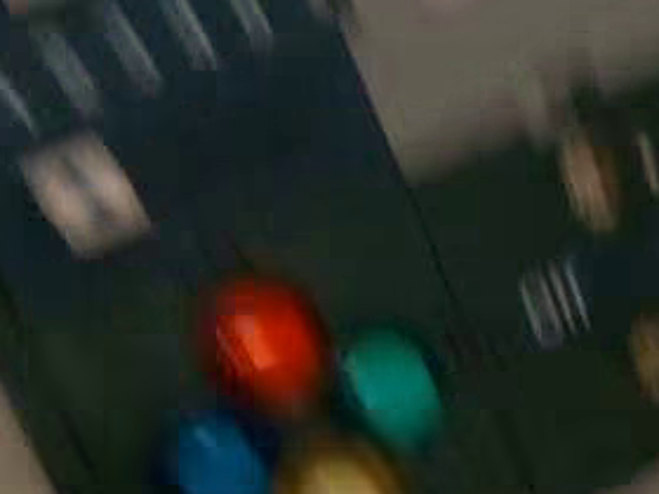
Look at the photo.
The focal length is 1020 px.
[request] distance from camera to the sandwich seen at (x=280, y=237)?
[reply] I can't tell, because I don't see any sandwich.
